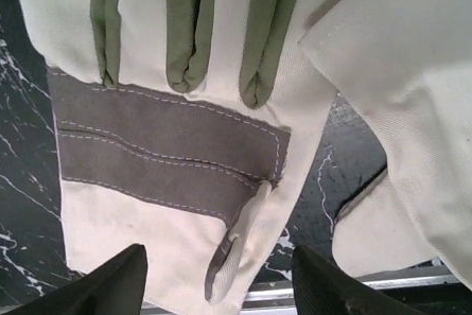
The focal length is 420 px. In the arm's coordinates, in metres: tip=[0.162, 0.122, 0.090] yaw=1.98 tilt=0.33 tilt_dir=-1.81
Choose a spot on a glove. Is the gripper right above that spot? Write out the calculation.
Glove: pixel (191, 103)
Spot straight below the gripper: (259, 154)
Error right in the picture: about -0.034 m
Error up in the picture: about 0.021 m
Picture right, in the arm's axes = (cos(yaw), sin(yaw)) = (cos(1.98), sin(1.98)) = (-0.398, 0.917)
Picture up, in the arm's axes = (-sin(yaw), cos(yaw)) = (-0.917, -0.398)
Move = error right * picture right + error up * picture up = -0.034 * (-0.398, 0.917) + 0.021 * (-0.917, -0.398) = (-0.006, -0.040) m
Goal = tip + move = (0.162, 0.122) + (-0.006, -0.040) = (0.156, 0.082) m
Length of the move = sqrt((-0.006)^2 + (-0.040)^2) = 0.040 m
Lined up (within 0.02 m)? 0.040 >= 0.02, so no
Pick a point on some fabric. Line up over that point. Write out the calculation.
Fabric: pixel (446, 55)
Spot straight below the gripper: (259, 154)
Error right in the picture: about 0.067 m
Error up in the picture: about 0.057 m
Picture right, in the arm's axes = (cos(yaw), sin(yaw)) = (cos(1.98), sin(1.98)) = (-0.398, 0.917)
Picture up, in the arm's axes = (-sin(yaw), cos(yaw)) = (-0.917, -0.398)
Move = error right * picture right + error up * picture up = 0.067 * (-0.398, 0.917) + 0.057 * (-0.917, -0.398) = (-0.079, 0.039) m
Goal = tip + move = (0.162, 0.122) + (-0.079, 0.039) = (0.083, 0.161) m
Length of the move = sqrt((-0.079)^2 + 0.039^2) = 0.088 m
Lined up before moving (within 0.02 m)? 0.088 >= 0.02, so no
